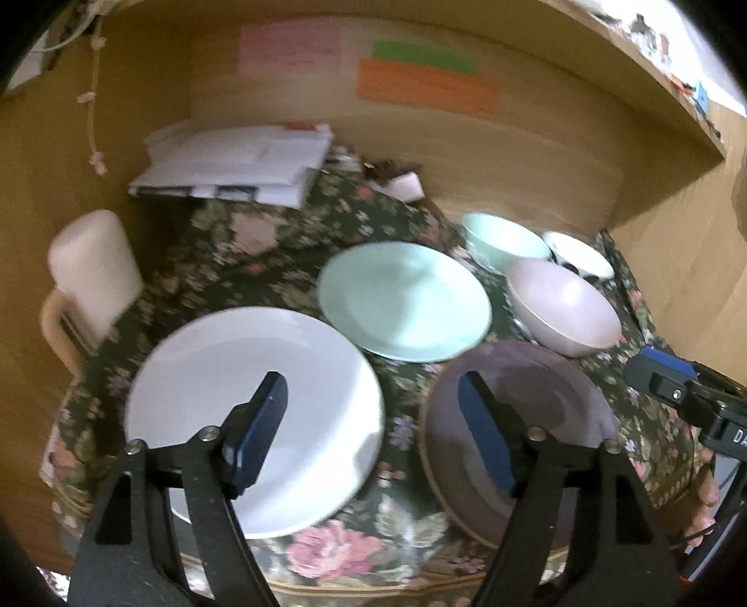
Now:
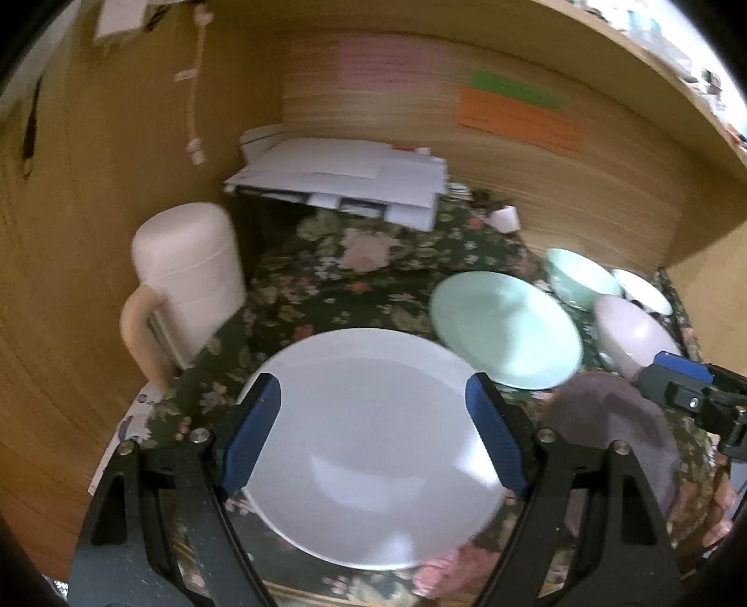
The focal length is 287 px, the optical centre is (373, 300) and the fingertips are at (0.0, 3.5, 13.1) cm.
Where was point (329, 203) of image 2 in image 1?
[207, 193]
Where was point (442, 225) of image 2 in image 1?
[327, 199]
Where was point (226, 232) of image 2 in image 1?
[114, 235]
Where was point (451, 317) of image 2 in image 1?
[342, 291]
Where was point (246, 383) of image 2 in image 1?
[143, 366]
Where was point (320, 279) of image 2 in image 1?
[219, 265]
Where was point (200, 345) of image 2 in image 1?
[101, 335]
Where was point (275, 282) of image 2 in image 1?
[178, 272]
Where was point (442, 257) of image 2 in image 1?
[333, 232]
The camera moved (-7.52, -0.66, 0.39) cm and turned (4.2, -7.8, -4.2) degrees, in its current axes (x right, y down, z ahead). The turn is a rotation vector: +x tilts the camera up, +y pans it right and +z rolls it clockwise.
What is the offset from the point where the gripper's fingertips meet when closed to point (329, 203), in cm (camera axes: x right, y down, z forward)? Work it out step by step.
In image 1: (207, 193)
Lens distortion: too large to triangulate
Estimated depth ≈ 24.1 cm
Right of the camera ≈ -3.9 cm
Down from the camera ≈ -8.5 cm
From the fingertips = (right, down, depth) - fingertips = (-3.9, -8.5, 24.1) - (0.0, 3.5, 13.1) = (-3.9, -12.0, 11.0) cm
Between the fingers? no
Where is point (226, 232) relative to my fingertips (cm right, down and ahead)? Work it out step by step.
In image 1: (114, 235)
Lens distortion: too large to triangulate
Estimated depth ≈ 17.8 cm
Right of the camera ≈ -10.2 cm
Down from the camera ≈ -4.8 cm
From the fingertips = (right, down, depth) - fingertips = (-10.2, -4.8, 17.8) - (0.0, 3.5, 13.1) = (-10.2, -8.3, 4.7) cm
Between the fingers? no
